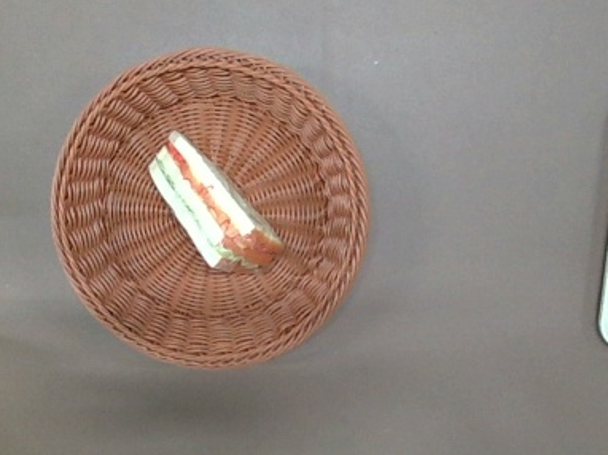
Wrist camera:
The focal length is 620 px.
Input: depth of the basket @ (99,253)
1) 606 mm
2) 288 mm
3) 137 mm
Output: 1
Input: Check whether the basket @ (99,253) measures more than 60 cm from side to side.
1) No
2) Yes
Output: 1
